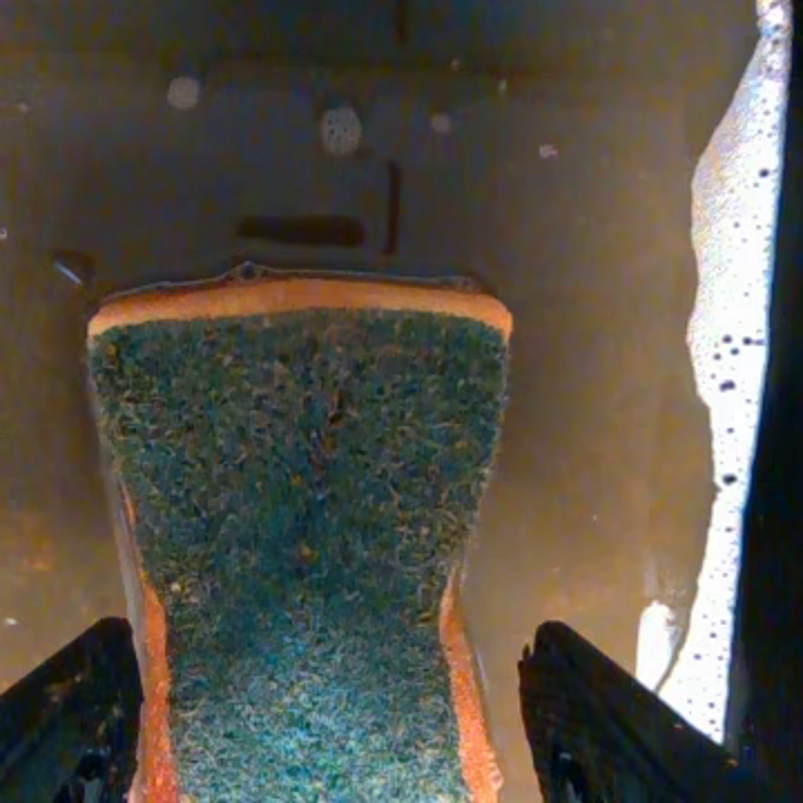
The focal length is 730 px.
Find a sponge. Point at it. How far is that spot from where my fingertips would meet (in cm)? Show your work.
Where the fingertips would meet: at (326, 660), depth ≈ 9.5 cm
Sponge: at (306, 494), depth ≈ 8.8 cm
Ahead = object depth - fingertip depth = 8.8 - 9.5 = -0.7 cm
Right of the fingertips ≈ -0.2 cm
Down from the fingertips ≈ -2.3 cm
Straight-line distance = √(ahead² + right² + down²) = √((-0.7)² + (-0.2)² + (-2.3)²) = 2.4 cm
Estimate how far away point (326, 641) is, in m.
0.091
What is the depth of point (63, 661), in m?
0.078
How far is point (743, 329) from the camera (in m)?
0.116
